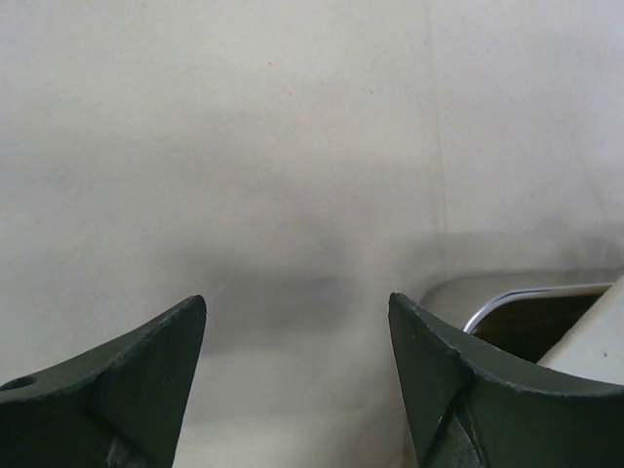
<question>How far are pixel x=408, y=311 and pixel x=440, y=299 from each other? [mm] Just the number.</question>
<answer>75</answer>
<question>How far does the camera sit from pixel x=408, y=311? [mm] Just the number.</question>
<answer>121</answer>
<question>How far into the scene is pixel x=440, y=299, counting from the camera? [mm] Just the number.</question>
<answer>188</answer>
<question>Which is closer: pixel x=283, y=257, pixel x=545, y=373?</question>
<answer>pixel x=545, y=373</answer>
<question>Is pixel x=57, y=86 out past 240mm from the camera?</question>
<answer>no</answer>
